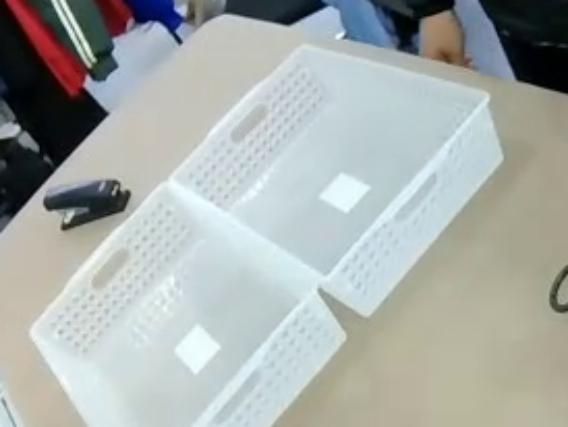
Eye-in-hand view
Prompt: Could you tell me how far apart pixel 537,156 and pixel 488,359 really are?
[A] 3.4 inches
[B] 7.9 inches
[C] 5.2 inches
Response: [B]

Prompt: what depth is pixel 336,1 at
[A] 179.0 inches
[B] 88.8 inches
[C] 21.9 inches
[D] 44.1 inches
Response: [B]

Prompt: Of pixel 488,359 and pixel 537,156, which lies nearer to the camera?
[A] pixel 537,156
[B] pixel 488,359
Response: [B]

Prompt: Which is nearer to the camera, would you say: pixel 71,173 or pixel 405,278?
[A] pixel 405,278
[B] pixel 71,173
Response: [A]

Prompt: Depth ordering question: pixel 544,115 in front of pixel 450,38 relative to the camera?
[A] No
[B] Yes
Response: [B]

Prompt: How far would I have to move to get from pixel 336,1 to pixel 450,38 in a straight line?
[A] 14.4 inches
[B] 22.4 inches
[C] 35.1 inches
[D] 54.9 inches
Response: [D]

